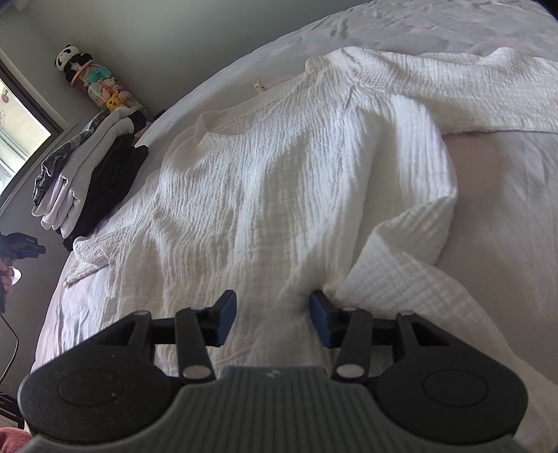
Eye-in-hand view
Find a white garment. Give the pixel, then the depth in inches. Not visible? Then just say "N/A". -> (286, 181), 9.1 inches
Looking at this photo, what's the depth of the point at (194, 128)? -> approx. 17.3 inches
